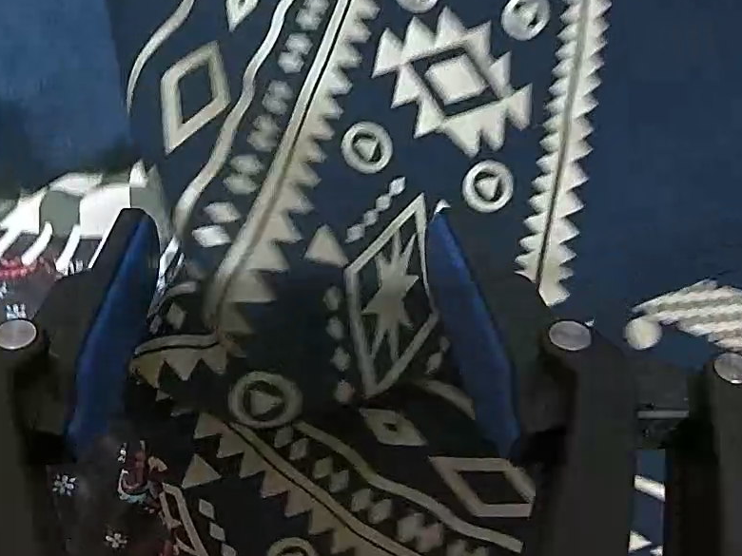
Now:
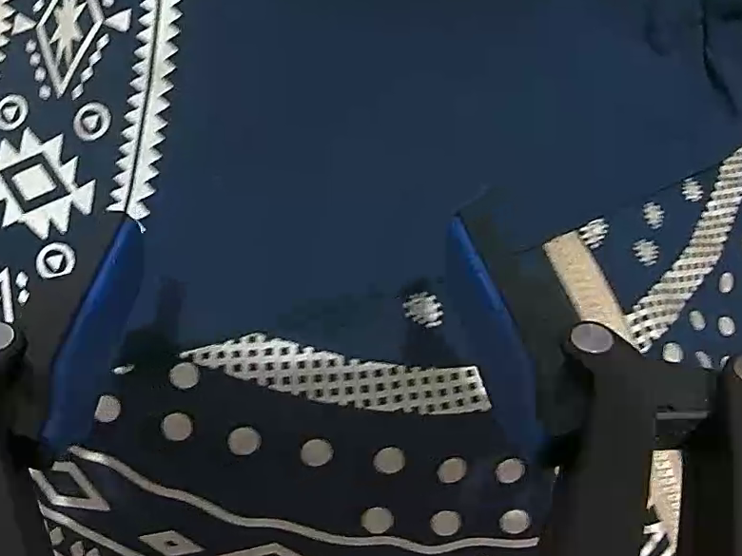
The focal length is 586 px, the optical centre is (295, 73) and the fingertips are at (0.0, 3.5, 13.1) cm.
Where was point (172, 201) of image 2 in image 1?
[618, 124]
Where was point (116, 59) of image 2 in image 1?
out of view
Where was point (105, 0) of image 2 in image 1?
out of view
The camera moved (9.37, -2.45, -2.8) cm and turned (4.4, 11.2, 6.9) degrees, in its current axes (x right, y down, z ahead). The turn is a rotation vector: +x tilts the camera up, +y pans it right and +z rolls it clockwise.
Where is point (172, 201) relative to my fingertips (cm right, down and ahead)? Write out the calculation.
Same point in image 1: (618, 124)
Lens distortion: too large to triangulate
Depth ≈ 17.1 cm
Right of the camera ≈ -3.7 cm
Down from the camera ≈ 3.9 cm
From the fingertips = (right, down, depth) - fingertips = (-3.7, 3.9, 17.1) - (0.0, 3.5, 13.1) = (-3.7, 0.4, 4.0) cm
Between the fingers? no
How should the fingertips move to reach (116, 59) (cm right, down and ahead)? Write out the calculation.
Same point in image 1: out of view, so can't triangulate
Depth ≈ 18.3 cm
Right of the camera ≈ -5.8 cm
Down from the camera ≈ -0.5 cm
From the fingertips = (right, down, depth) - fingertips = (-5.8, -0.5, 18.3) - (0.0, 3.5, 13.1) = (-5.8, -4.0, 5.2) cm
Between the fingers? no
